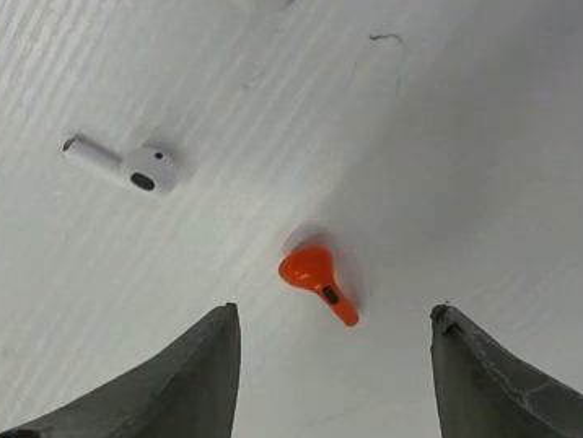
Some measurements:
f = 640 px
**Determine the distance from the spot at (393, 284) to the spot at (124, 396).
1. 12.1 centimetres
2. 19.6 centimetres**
1.

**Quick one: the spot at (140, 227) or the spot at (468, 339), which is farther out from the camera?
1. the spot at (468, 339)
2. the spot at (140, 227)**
2.

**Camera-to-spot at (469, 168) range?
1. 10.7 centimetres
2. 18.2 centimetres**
2.

